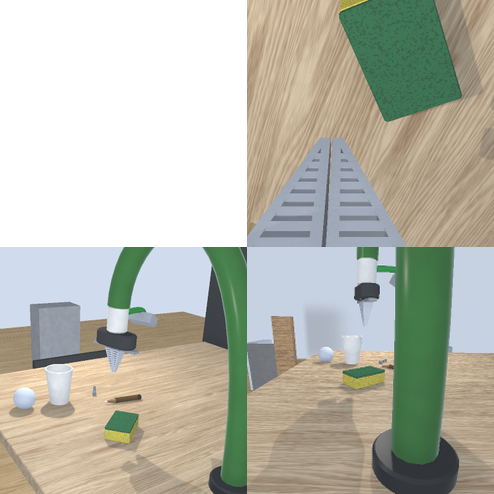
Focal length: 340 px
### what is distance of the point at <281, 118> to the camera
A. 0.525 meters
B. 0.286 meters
B

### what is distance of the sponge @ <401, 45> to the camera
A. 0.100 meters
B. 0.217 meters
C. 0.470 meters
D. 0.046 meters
B

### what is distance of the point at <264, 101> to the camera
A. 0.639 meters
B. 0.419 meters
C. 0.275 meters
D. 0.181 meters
C

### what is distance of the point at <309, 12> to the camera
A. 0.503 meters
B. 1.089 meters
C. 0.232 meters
C

